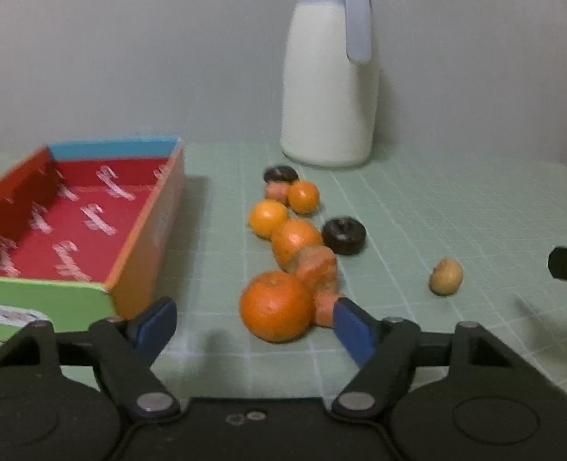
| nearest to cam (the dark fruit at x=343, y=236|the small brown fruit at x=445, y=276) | the small brown fruit |
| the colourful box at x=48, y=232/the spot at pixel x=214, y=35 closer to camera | the colourful box at x=48, y=232 |
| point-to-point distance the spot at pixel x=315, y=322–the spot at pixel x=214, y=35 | 47 centimeters |
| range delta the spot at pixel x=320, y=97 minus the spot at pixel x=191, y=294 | 16 centimeters |
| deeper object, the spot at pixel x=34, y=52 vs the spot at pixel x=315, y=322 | the spot at pixel x=34, y=52 |
